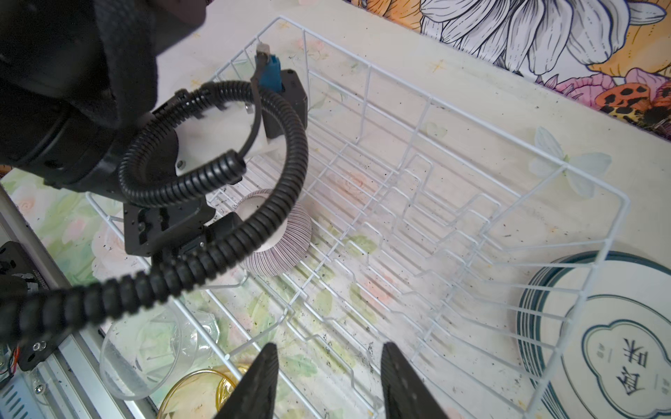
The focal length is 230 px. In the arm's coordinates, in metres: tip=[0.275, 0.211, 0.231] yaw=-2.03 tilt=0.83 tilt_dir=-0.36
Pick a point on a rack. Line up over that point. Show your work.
Rack: pixel (439, 226)
Where the gripper would land: (344, 327)
Offset right in the picture ≈ 0.137 m
Offset up in the picture ≈ 0.124 m
Picture right, in the arm's axes = (cos(yaw), sin(yaw)) = (cos(-2.03), sin(-2.03)) = (-0.443, -0.896)
Picture up, in the arm's axes = (-sin(yaw), cos(yaw)) = (0.896, -0.443)
Move = offset right × picture right + offset up × picture up = 0.137 × (-0.443, -0.896) + 0.124 × (0.896, -0.443) = (0.050, -0.178) m
New position = tip + move = (0.275, 0.211) + (0.050, -0.178) = (0.325, 0.033) m
Distance to move = √(0.050² + (-0.178)²) = 0.185 m
Lined up before the move (within 0.02 m)? 0.185 ≥ 0.02, so no
